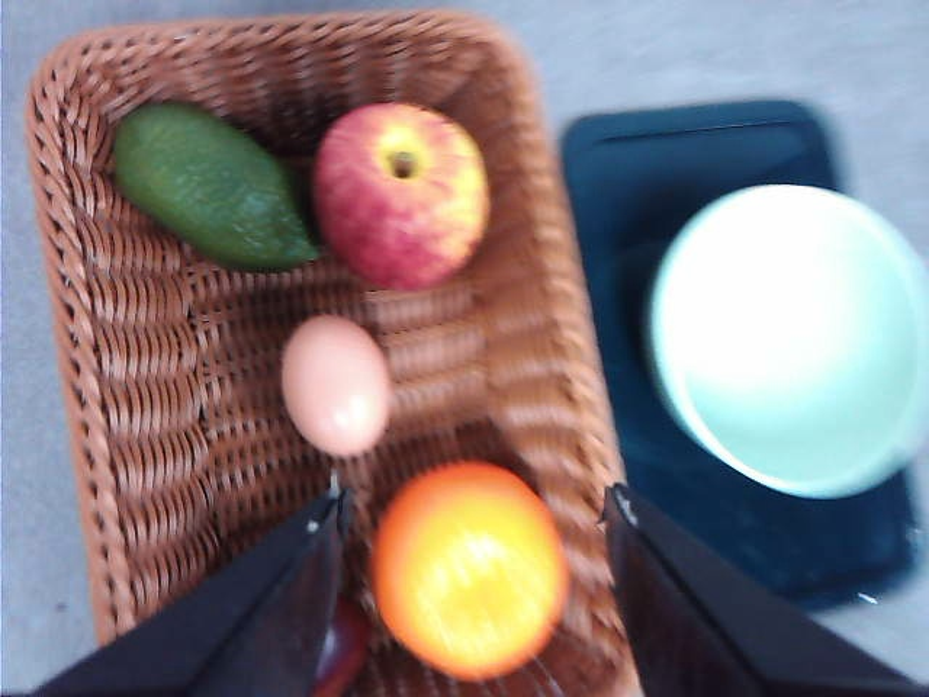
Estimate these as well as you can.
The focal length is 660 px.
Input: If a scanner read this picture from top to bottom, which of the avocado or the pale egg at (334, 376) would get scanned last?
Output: the pale egg
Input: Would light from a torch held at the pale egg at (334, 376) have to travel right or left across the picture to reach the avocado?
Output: left
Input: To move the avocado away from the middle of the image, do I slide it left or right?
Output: left
